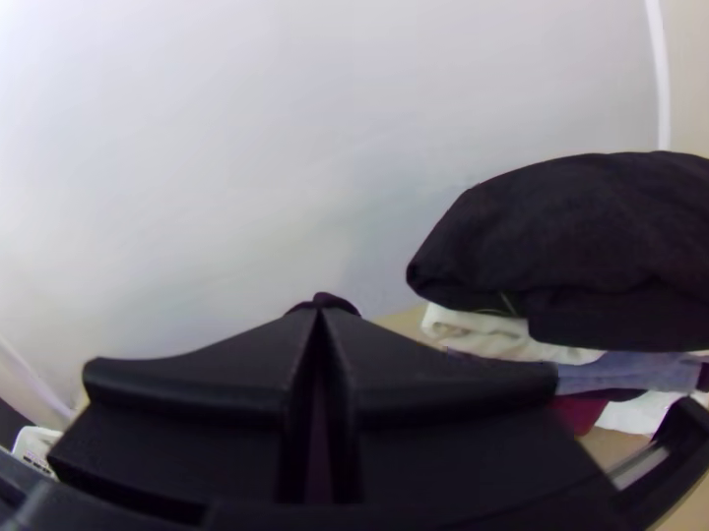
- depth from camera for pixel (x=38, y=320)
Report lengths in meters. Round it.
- around 0.54 m
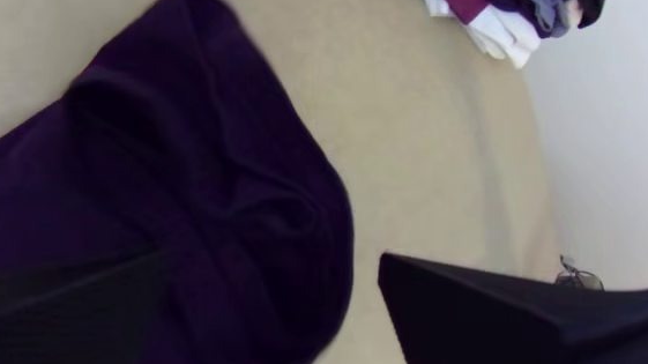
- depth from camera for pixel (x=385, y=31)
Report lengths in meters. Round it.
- around 0.36 m
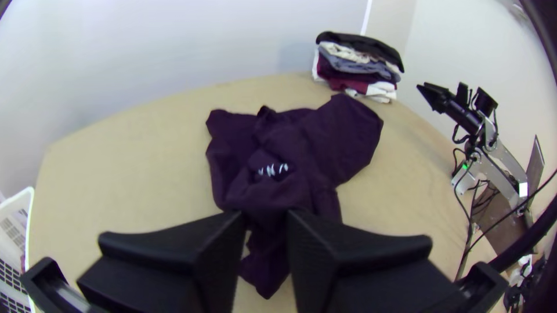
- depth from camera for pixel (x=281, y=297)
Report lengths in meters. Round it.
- around 0.19 m
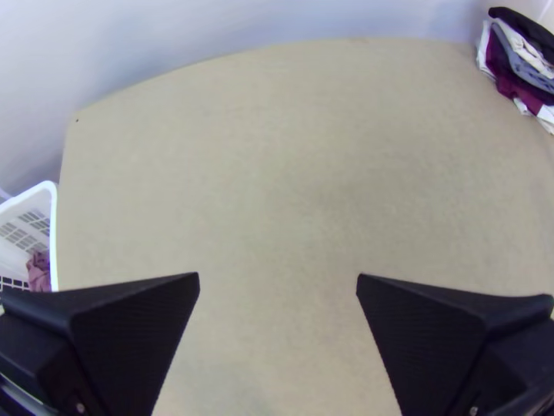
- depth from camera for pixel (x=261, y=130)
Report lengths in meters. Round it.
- around 0.36 m
